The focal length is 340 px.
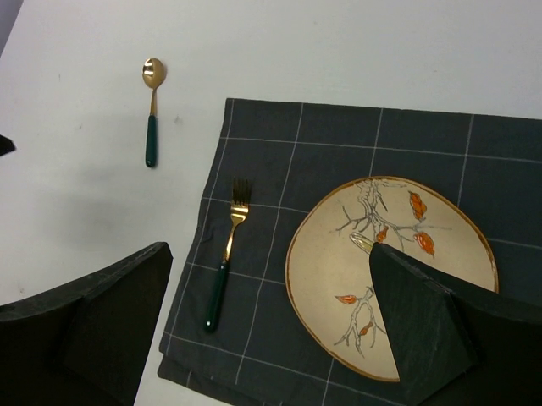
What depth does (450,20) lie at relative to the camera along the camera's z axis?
0.406 meters

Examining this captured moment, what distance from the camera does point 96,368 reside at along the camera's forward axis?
8.8 centimetres

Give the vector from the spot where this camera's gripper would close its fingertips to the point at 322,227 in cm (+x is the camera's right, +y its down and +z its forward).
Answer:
(6.0, 0.8, 22.5)

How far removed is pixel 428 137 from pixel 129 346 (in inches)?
14.61

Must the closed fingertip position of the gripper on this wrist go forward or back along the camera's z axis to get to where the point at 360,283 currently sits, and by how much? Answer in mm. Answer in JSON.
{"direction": "forward", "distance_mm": 202}

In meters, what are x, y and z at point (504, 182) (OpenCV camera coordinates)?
(0.244, -0.020, 0.340)

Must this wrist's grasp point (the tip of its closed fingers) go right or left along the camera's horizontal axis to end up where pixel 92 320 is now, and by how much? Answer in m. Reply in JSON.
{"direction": "left", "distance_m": 0.046}

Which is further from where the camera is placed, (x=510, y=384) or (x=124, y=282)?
(x=124, y=282)

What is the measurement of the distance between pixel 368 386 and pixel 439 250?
0.153 m

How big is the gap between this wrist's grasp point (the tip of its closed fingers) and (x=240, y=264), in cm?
26.1

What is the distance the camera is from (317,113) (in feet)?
1.396

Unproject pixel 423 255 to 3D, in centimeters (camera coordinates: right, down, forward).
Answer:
(15.9, 5.5, 34.1)

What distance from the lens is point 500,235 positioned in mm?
329

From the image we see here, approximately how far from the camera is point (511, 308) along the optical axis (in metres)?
0.071

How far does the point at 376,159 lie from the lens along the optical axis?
38.7 cm

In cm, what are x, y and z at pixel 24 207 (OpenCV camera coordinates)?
(-40.5, 1.0, 54.8)

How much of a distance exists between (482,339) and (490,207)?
328 mm

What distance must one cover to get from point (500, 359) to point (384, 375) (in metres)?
0.292

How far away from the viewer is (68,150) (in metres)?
0.550

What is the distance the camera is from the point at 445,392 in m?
0.083

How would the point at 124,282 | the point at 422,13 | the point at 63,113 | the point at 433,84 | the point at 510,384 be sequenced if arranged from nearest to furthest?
the point at 510,384
the point at 124,282
the point at 433,84
the point at 422,13
the point at 63,113

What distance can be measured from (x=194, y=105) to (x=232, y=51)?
0.329 ft

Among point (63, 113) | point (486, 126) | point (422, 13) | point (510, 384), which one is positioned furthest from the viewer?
point (63, 113)

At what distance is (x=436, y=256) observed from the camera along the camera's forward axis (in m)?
0.336

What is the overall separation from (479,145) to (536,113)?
0.214ft

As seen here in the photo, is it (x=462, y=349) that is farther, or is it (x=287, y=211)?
(x=287, y=211)
